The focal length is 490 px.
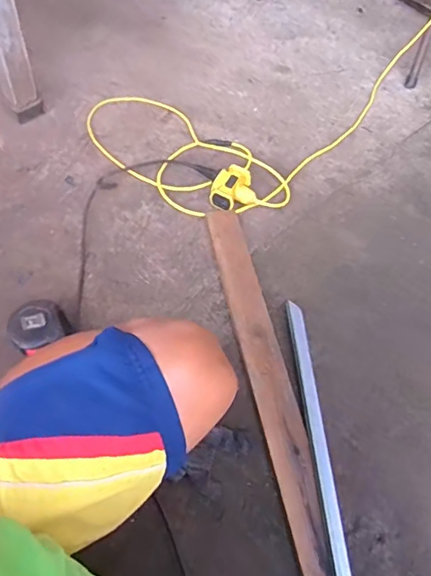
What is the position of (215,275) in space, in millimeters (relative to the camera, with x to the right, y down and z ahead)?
(0, -23, 863)

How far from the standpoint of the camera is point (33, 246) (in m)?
0.859

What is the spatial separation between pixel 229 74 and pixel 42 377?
0.945m

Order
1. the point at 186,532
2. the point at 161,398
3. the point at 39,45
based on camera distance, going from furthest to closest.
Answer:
the point at 39,45, the point at 186,532, the point at 161,398

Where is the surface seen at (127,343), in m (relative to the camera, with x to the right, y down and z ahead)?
(-0.079, 0.049, 0.441)

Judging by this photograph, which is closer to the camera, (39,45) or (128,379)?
(128,379)

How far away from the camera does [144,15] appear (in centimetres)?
124.2

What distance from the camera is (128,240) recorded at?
35.05 inches

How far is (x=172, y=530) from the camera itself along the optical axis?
0.661 m

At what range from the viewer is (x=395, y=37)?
4.173 ft

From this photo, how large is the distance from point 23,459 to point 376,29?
135.5 centimetres

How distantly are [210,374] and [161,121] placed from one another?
0.753 meters

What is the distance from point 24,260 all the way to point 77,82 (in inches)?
19.22

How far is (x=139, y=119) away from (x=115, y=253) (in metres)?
0.352

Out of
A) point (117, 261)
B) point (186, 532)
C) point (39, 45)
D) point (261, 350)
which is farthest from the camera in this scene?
point (39, 45)

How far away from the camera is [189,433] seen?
439mm

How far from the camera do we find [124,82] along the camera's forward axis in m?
1.108

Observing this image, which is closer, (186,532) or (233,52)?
(186,532)

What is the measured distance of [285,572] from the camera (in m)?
0.653

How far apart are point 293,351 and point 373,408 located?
0.491 ft

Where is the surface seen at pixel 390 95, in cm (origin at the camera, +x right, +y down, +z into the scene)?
(42.5, -46.7, 116.2)

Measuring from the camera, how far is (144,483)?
0.441 meters

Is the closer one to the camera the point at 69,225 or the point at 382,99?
the point at 69,225
